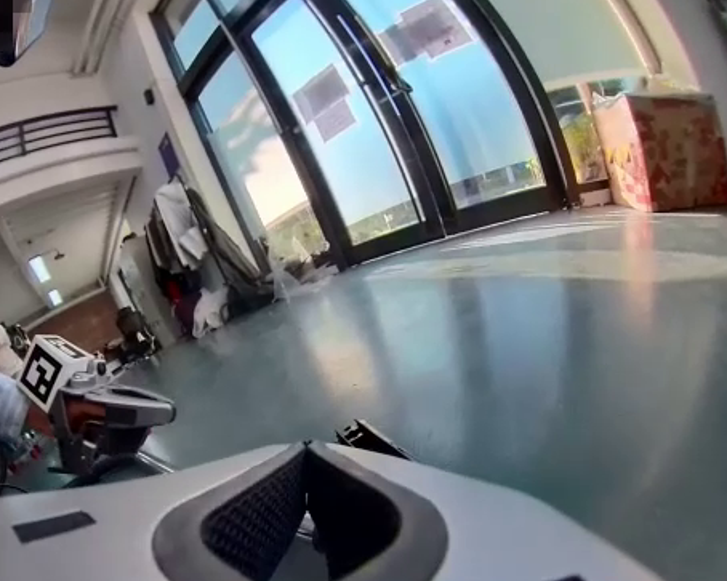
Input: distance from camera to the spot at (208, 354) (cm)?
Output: About 105.4 cm
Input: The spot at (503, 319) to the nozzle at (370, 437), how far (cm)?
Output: About 38.9 cm
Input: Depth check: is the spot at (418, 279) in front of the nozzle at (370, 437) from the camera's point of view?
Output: No
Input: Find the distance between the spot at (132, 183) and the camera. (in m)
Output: About 2.323 m
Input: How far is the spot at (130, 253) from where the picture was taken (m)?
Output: About 2.217 m
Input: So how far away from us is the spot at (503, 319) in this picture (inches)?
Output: About 19.1 in
